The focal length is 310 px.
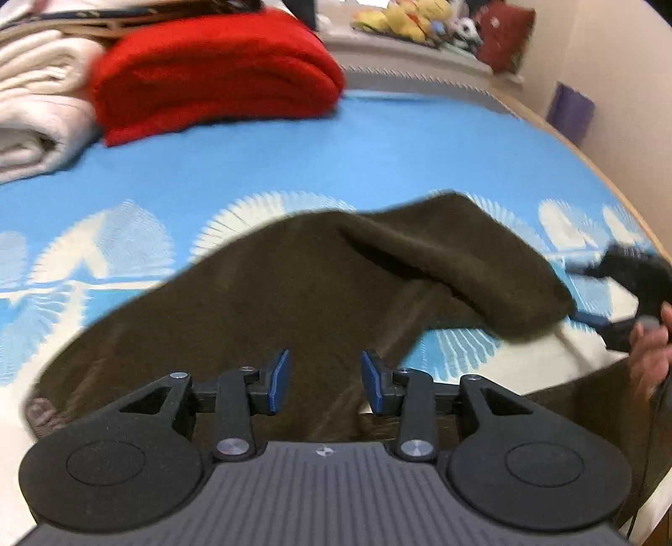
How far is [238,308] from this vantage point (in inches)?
13.02

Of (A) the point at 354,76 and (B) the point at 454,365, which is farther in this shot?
(A) the point at 354,76

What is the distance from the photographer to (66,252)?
14.37 inches

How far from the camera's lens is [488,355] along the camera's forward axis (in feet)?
1.112

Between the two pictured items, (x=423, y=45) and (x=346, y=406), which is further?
(x=423, y=45)

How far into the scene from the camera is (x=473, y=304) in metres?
0.338

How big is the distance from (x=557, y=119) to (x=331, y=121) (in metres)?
1.070

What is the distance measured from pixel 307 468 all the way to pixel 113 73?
721 millimetres

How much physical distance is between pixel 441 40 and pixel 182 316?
1510 millimetres

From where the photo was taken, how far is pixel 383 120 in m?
0.711

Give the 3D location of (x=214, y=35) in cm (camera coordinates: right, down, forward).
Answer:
(-22.4, -47.8, 43.9)

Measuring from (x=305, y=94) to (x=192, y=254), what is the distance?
452mm

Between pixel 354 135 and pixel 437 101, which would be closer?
pixel 354 135

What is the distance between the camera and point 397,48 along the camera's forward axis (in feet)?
3.171

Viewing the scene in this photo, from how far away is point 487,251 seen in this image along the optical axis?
14.59 inches

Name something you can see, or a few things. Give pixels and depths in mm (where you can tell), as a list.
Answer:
- dark brown corduroy pants (303, 294): 343 mm
- waistband (42, 413)
- folded red blanket (209, 71): 495 mm

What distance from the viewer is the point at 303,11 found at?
595 mm

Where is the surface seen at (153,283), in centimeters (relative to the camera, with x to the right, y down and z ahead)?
(-22.8, 0.6, 35.8)
